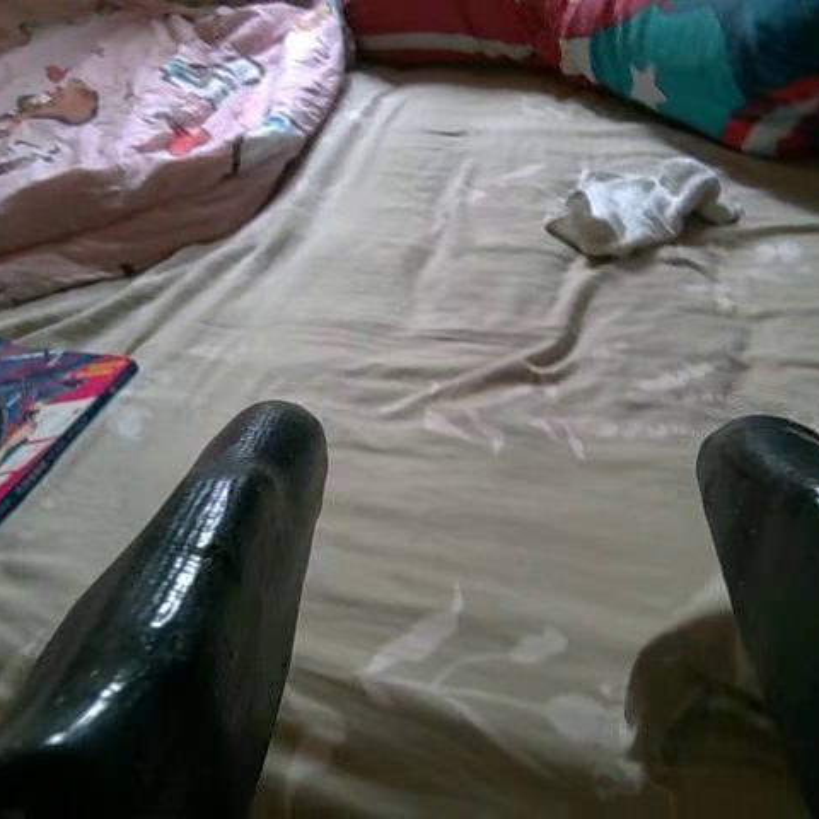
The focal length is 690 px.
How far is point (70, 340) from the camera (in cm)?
62.6
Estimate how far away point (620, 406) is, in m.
0.519
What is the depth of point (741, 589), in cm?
8.9
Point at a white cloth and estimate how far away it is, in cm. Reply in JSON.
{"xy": [616, 214], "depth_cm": 69.5}
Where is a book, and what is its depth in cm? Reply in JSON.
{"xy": [2, 413], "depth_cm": 54.1}
